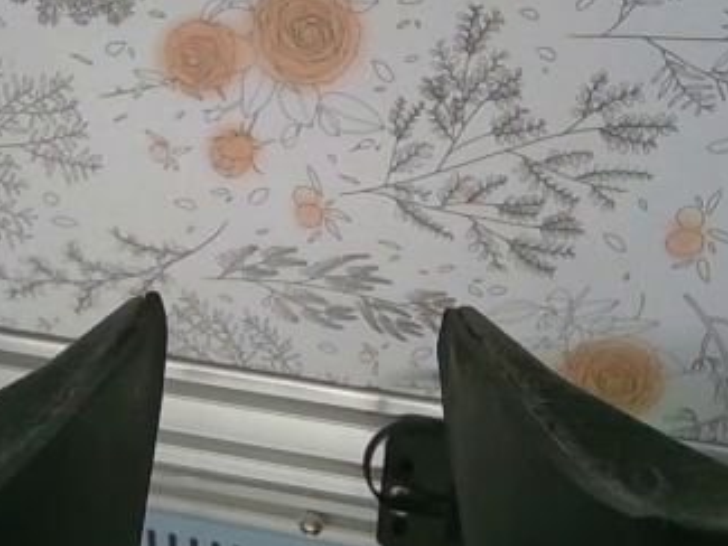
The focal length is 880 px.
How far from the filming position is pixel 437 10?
29.9 cm

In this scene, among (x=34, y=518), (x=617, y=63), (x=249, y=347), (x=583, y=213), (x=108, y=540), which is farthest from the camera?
(x=249, y=347)

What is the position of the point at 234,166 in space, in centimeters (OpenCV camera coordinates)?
(-5.1, -4.2, 34.0)

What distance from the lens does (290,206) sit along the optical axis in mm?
344

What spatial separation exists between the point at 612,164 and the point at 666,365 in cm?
8.8

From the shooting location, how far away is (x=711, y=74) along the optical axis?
0.297 metres

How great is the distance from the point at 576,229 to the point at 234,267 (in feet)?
0.447

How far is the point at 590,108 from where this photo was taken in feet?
1.011

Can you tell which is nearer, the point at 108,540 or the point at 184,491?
the point at 108,540

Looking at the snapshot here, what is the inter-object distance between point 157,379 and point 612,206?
224mm

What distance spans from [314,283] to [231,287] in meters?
0.036

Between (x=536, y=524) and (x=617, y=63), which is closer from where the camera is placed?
(x=536, y=524)

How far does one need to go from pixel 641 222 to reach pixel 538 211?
0.037 meters

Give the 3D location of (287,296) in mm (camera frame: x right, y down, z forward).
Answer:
(-32, 9, 365)

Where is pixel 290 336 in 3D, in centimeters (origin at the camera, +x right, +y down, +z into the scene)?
(-3.2, 2.6, 37.4)

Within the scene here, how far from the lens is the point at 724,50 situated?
293 millimetres

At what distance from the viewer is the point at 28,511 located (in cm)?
7.8

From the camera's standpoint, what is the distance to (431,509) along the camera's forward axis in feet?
1.310

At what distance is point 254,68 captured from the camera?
319 mm

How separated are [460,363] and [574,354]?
0.240 metres

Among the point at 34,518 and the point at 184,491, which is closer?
the point at 34,518

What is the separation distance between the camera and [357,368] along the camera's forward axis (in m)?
0.376

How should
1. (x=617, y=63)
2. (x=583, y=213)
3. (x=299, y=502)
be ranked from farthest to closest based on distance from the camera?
(x=299, y=502), (x=583, y=213), (x=617, y=63)
